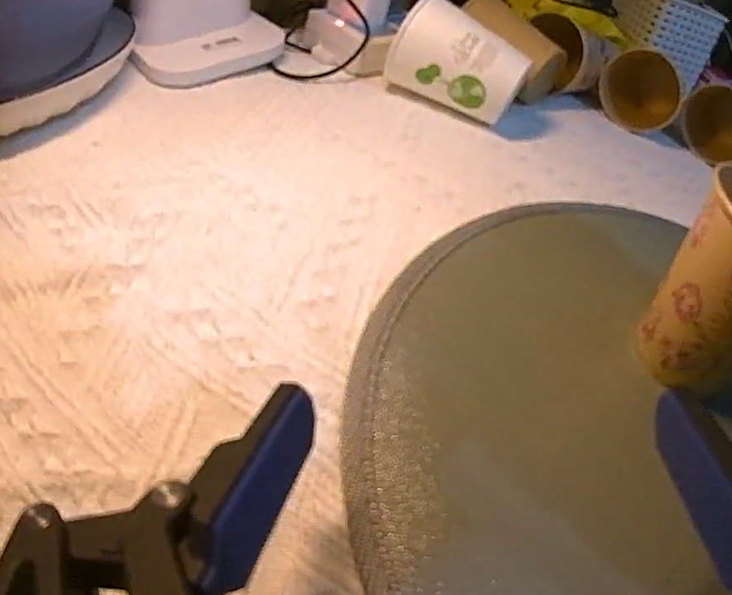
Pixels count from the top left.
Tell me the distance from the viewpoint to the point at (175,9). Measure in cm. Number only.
28.2
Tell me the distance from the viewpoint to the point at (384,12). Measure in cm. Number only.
33.2
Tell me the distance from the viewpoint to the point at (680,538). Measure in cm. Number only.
13.9
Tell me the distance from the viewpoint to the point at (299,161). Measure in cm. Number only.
25.4
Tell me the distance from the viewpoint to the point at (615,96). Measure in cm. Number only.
37.7
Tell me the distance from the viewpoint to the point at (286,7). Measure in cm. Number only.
35.3
